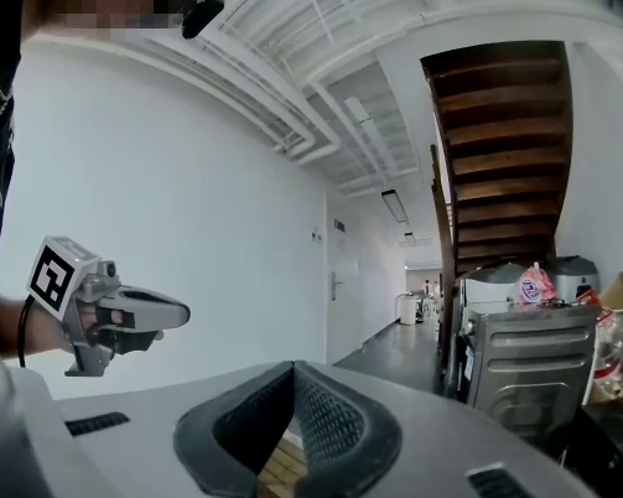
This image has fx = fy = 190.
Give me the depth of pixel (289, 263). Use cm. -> 162 centimetres
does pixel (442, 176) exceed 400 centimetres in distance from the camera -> No
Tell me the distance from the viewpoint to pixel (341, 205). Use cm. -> 269 centimetres
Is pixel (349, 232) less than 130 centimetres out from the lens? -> No
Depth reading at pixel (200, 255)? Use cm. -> 99 centimetres
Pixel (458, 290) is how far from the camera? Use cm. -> 138 centimetres
